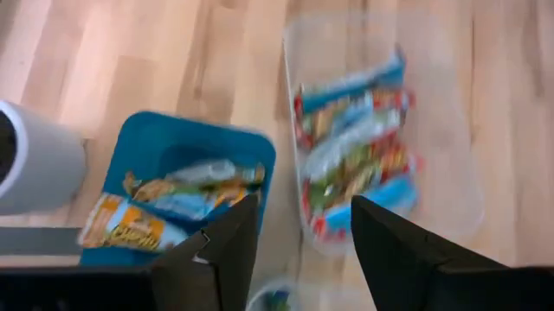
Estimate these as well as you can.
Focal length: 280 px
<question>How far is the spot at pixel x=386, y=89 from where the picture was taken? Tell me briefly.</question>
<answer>The camera is 0.284m from the spot at pixel x=386, y=89.</answer>
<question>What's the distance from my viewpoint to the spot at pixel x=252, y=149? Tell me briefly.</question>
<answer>Looks like 0.248m.</answer>
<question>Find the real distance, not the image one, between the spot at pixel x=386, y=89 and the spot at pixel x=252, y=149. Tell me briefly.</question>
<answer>I get 0.151m.</answer>
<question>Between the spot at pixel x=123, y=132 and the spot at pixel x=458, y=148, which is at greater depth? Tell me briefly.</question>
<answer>It would be the spot at pixel x=458, y=148.</answer>
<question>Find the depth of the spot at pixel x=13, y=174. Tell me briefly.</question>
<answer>I'd say 0.198m.</answer>
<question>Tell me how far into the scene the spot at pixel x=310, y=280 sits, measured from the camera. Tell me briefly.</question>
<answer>Depth: 0.269m.</answer>
